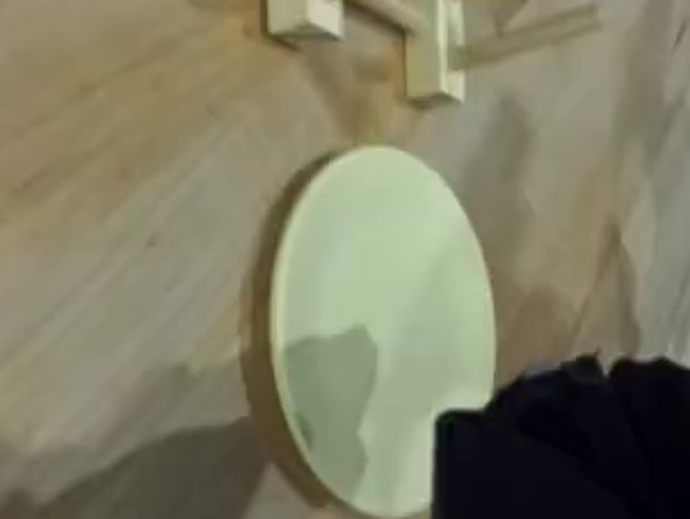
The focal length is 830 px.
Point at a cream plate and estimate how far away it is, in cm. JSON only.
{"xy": [373, 330], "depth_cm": 26.0}
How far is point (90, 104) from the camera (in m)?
0.188
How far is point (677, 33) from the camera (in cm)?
55.0
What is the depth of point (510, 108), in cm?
35.1
